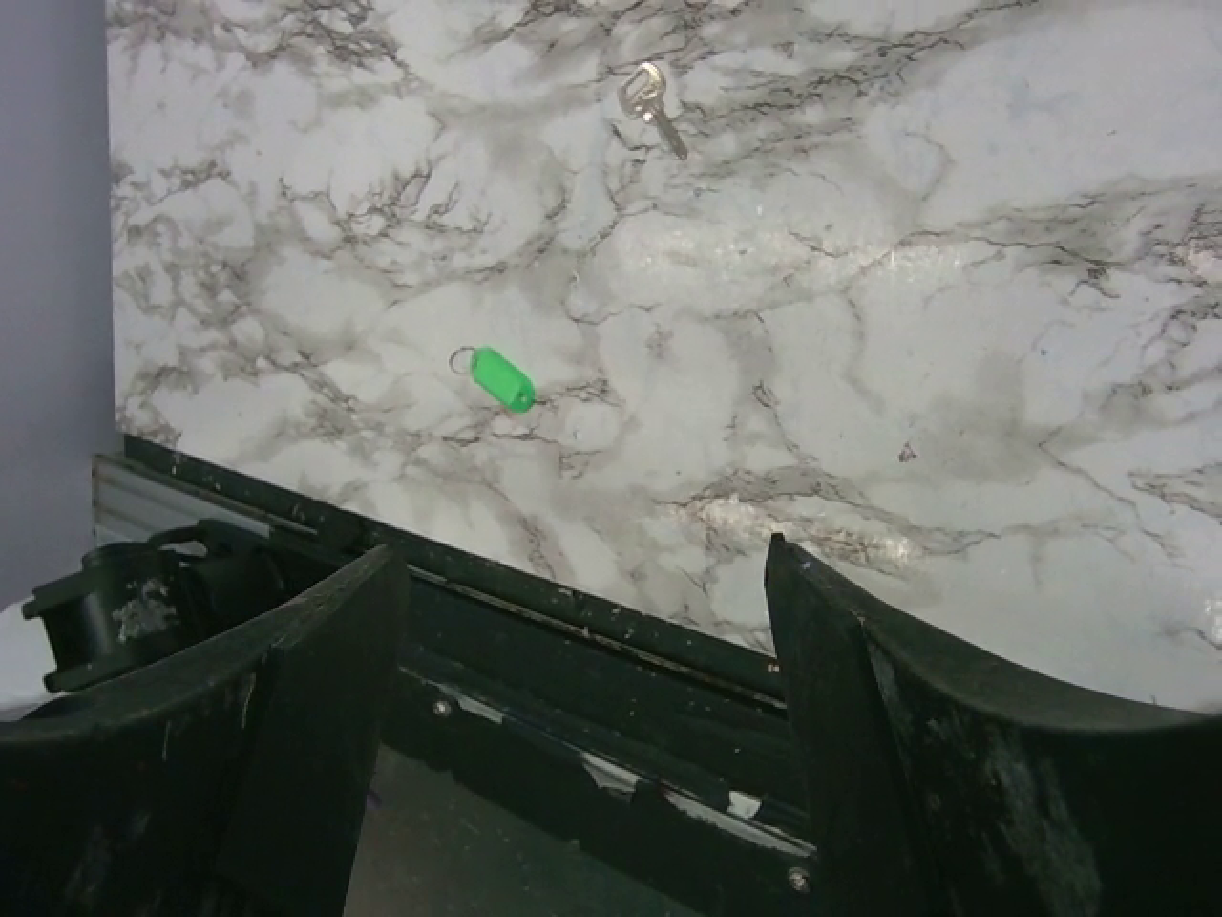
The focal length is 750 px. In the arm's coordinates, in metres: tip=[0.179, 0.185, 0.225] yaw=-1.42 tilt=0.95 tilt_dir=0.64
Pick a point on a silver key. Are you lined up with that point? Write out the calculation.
Silver key: pixel (642, 94)
Spot straight below the gripper: (868, 474)
Offset right in the picture ≈ -0.108 m
Offset up in the picture ≈ 0.184 m
Picture right, in the arm's axes = (cos(yaw), sin(yaw)) = (cos(-1.42), sin(-1.42)) = (0.150, -0.989)
Picture up, in the arm's axes = (-sin(yaw), cos(yaw)) = (0.989, 0.150)
Move = offset right · picture right + offset up · picture up = -0.108 · (0.150, -0.989) + 0.184 · (0.989, 0.150) = (0.166, 0.134) m
New position = tip + move = (0.179, 0.185) + (0.166, 0.134) = (0.345, 0.319) m
Length of the move = √(0.166² + 0.134²) = 0.213 m
Lined up (within 0.02 m)? 0.213 ≥ 0.02, so no
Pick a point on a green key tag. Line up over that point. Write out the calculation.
Green key tag: pixel (493, 373)
Spot straight below the gripper: (868, 474)
Offset right in the picture ≈ -0.211 m
Offset up in the picture ≈ 0.051 m
Picture right, in the arm's axes = (cos(yaw), sin(yaw)) = (cos(-1.42), sin(-1.42)) = (0.150, -0.989)
Picture up, in the arm's axes = (-sin(yaw), cos(yaw)) = (0.989, 0.150)
Move = offset right · picture right + offset up · picture up = -0.211 · (0.150, -0.989) + 0.051 · (0.989, 0.150) = (0.019, 0.216) m
New position = tip + move = (0.179, 0.185) + (0.019, 0.216) = (0.198, 0.401) m
Length of the move = √(0.019² + 0.216²) = 0.217 m
Lined up already (within 0.02 m)? 0.217 ≥ 0.02, so no
